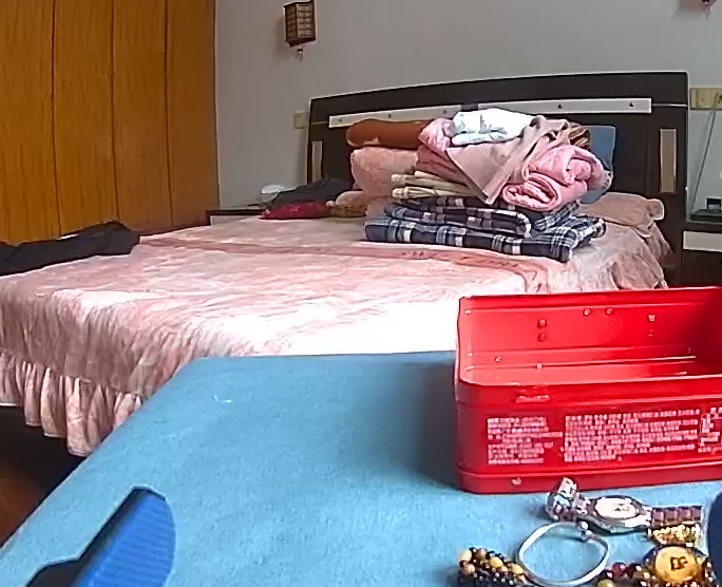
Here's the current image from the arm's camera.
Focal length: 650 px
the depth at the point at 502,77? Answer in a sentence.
The z-distance from the camera to the point at 502,77 is 2.74 m.
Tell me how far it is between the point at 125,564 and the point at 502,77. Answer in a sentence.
As the crow flies, the point at 125,564 to the point at 502,77 is 2.90 m.
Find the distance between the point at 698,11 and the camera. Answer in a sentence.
The photo places the point at 698,11 at a depth of 2.14 m.
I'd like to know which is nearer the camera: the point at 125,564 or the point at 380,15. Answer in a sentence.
Measured from the camera, the closer of the point at 125,564 and the point at 380,15 is the point at 125,564.
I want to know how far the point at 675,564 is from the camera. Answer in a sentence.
The point at 675,564 sits 0.25 m from the camera.
